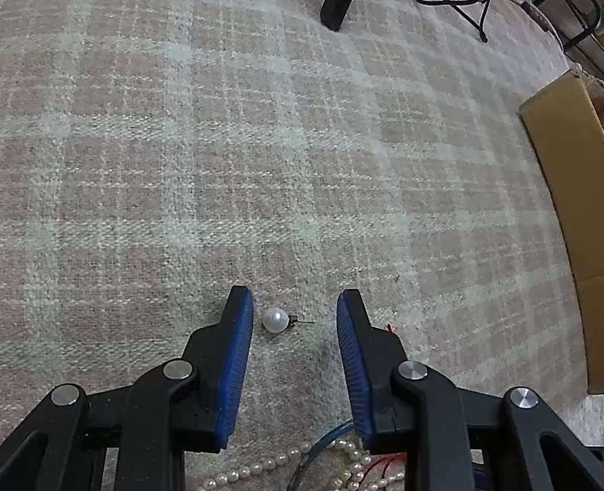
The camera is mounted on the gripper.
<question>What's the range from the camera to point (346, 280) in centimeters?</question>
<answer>14.6</answer>
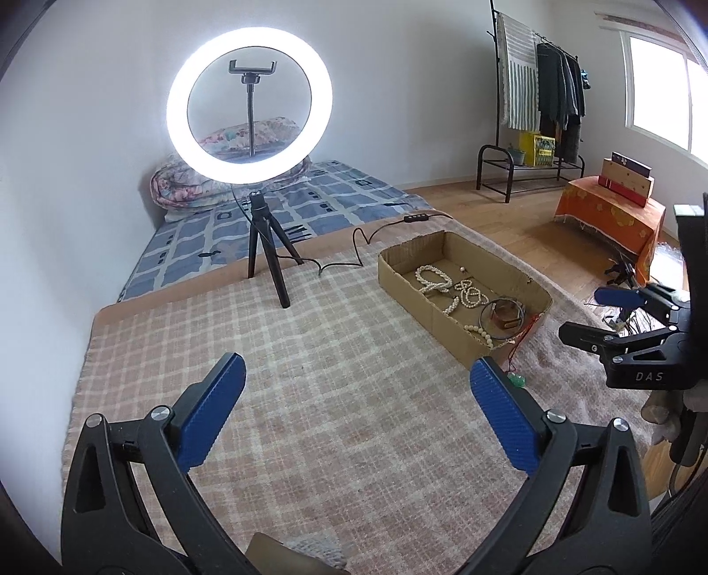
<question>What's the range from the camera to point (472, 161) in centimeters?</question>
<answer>204.5</answer>
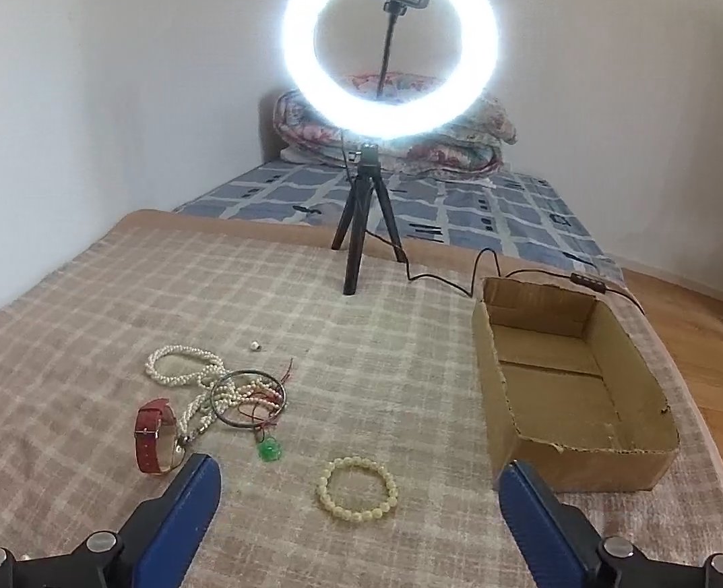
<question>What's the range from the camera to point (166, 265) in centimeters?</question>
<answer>58.8</answer>
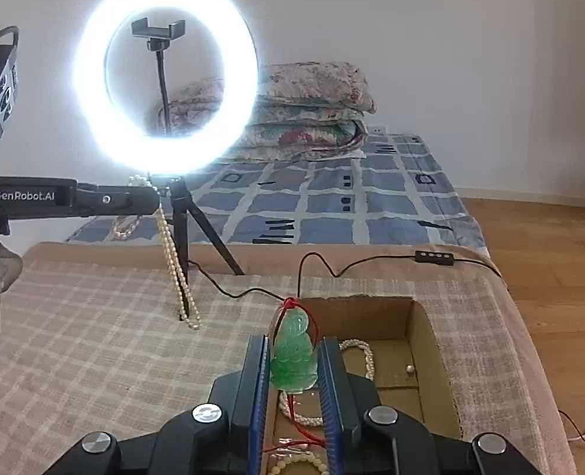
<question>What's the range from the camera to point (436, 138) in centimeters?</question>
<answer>155.3</answer>
